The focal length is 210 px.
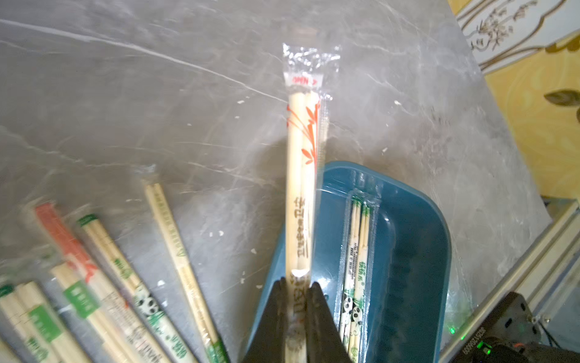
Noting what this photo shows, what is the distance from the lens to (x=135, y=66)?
0.199 metres

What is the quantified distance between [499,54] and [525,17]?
4.8 centimetres

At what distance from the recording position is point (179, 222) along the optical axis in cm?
19.6

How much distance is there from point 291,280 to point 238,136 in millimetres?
165

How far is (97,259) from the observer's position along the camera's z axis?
0.179 m

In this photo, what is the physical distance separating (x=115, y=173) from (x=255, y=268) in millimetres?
153

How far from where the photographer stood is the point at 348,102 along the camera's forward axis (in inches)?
10.04

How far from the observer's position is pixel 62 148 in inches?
7.04

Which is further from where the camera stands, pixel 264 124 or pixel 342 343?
pixel 264 124

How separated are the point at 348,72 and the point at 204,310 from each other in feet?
0.966

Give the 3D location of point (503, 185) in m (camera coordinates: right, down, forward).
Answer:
(0.328, 0.005, 0.311)

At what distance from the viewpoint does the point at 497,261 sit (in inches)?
11.50

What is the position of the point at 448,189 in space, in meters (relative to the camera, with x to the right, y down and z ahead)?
(0.220, 0.009, 0.282)

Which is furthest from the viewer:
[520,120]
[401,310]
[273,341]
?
[520,120]

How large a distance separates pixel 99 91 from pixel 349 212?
0.275 m

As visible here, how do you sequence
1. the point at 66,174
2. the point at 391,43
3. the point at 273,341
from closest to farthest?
1. the point at 273,341
2. the point at 66,174
3. the point at 391,43

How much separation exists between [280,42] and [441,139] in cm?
25.0

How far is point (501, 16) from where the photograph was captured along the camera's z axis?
12.81 inches

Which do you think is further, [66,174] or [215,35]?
[215,35]

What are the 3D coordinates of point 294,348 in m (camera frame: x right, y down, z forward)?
(0.002, 0.062, 0.082)

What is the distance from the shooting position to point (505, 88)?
0.357 metres

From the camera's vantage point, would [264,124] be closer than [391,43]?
Yes

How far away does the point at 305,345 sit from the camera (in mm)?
83
